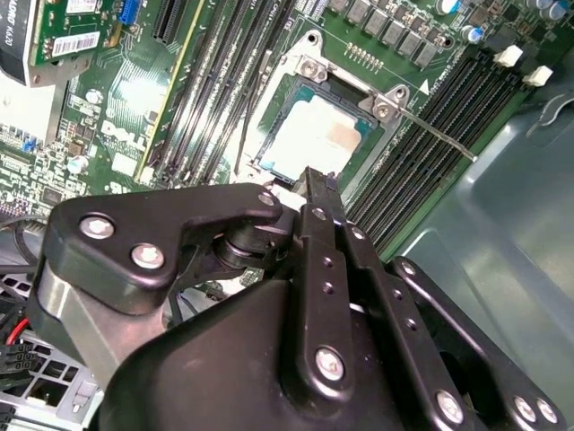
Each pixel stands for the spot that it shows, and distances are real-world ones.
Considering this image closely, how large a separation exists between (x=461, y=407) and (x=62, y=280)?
0.262ft

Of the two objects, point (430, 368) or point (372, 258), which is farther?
point (372, 258)

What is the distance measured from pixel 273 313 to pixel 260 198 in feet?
0.14

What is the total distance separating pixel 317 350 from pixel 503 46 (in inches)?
6.86

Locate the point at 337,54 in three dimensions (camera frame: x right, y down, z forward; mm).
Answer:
(27, -83, 184)

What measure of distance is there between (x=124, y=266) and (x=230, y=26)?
15.3 cm

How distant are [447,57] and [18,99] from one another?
22.9 cm

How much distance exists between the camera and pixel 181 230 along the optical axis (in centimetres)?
8.2

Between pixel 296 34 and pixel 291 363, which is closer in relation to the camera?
pixel 291 363

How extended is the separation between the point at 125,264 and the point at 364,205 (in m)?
0.18

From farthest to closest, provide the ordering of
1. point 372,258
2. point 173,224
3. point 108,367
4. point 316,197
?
point 316,197 → point 372,258 → point 173,224 → point 108,367

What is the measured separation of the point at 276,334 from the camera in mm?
71

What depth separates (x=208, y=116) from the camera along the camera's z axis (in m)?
0.20

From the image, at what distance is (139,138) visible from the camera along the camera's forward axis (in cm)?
20.9

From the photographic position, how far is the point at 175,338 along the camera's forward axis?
0.06 metres

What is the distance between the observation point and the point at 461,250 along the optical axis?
0.641 feet

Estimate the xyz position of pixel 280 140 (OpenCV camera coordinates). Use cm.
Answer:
(-0.3, -4.1, 20.0)

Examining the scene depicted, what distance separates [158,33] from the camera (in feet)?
0.56

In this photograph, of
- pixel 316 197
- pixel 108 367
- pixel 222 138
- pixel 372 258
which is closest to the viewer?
pixel 108 367

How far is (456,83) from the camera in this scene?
0.19 m

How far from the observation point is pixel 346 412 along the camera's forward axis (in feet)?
0.21

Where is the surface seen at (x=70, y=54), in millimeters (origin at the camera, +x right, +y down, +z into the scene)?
(-86, -64, 141)

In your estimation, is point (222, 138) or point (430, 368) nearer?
point (430, 368)
